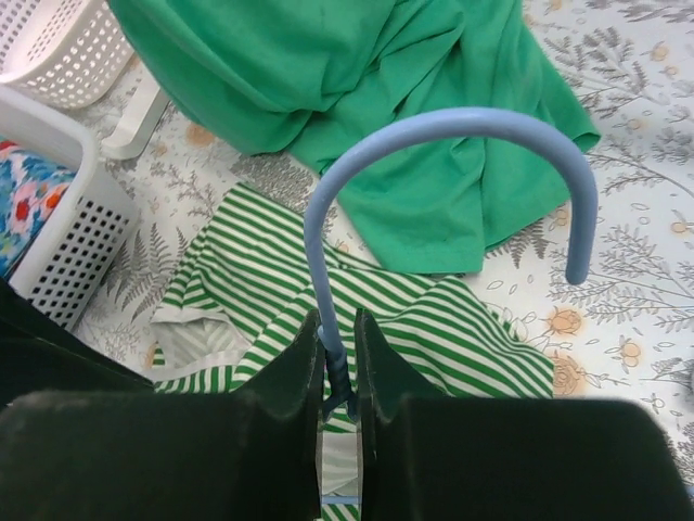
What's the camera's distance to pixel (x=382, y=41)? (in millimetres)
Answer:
Estimated at 357 millimetres.
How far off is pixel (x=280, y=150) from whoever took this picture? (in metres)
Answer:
Depth: 0.418 metres.
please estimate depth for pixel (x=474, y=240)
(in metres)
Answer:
Somewhere near 0.321 metres.
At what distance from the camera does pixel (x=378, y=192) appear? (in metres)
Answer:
Pixel (x=378, y=192) sits about 0.355 metres away.
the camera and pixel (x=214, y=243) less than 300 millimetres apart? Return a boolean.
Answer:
false
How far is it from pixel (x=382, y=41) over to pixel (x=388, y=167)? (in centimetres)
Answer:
Roughly 10.9 centimetres in a straight line.
